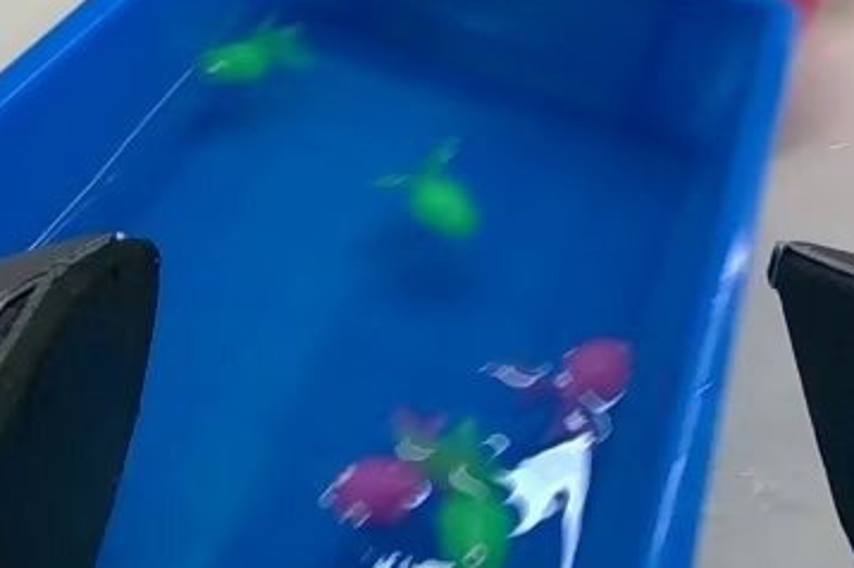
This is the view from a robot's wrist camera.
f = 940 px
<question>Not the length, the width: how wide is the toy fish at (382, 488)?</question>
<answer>Probably around 2.1 cm.</answer>
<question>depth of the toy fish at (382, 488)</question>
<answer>Estimated at 23.4 cm.</answer>
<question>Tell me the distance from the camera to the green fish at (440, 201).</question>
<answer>30.2 cm from the camera.</answer>
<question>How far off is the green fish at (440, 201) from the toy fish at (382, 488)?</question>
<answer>10.0 cm</answer>
